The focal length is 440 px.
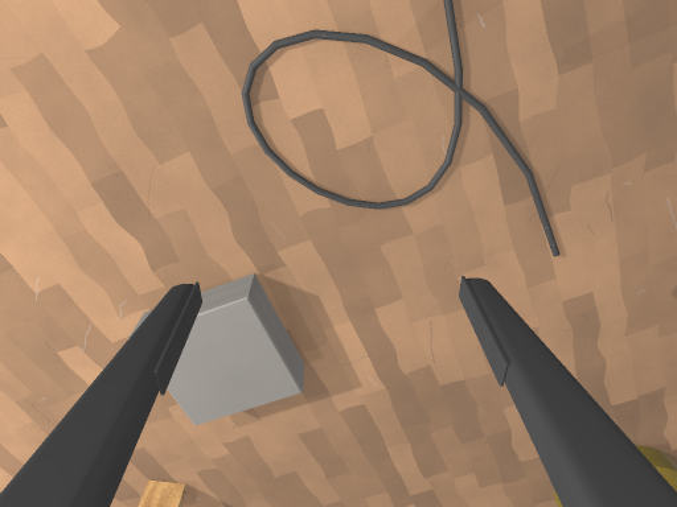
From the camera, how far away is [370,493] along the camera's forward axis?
1.094ft

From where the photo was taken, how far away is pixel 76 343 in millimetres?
261

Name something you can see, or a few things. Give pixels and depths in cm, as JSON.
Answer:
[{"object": "box", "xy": [234, 354], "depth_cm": 23.6}]

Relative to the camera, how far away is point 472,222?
233mm

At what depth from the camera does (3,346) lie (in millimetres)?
261

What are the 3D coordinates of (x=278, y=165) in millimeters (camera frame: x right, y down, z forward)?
(-29, -42, 213)

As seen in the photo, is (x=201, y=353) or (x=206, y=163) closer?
(x=206, y=163)

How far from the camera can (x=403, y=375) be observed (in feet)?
0.92

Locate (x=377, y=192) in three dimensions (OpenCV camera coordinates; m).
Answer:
(0.020, -0.031, 0.223)

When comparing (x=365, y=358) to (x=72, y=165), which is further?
(x=365, y=358)

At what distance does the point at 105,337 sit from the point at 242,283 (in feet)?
0.31

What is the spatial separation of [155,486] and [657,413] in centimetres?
35.6

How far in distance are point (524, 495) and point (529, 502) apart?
0.01 metres

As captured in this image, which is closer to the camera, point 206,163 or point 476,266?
point 206,163

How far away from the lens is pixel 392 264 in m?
0.24

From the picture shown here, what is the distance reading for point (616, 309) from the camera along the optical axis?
0.26 meters

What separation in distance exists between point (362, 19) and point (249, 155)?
79 mm

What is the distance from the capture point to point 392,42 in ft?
0.63
